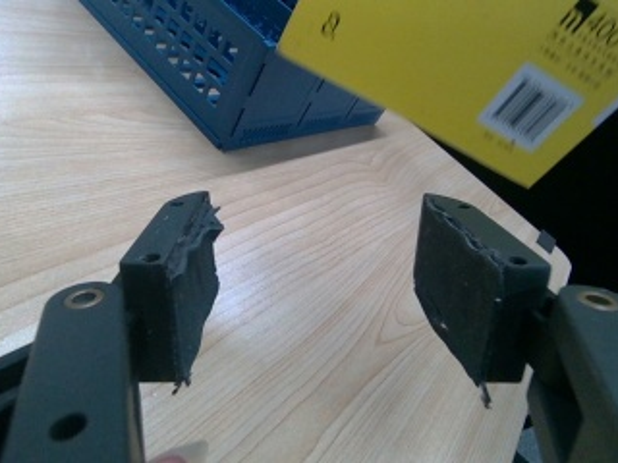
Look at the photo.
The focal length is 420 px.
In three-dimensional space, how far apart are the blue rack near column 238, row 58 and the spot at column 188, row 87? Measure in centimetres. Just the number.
5.9

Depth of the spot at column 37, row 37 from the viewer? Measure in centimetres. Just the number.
30.5

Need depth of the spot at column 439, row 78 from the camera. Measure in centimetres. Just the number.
18.9

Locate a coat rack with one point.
no coat rack in view

